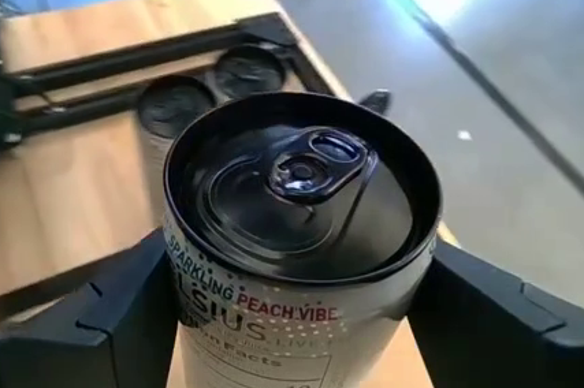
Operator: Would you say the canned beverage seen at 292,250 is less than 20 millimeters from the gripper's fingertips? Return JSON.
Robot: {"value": false}
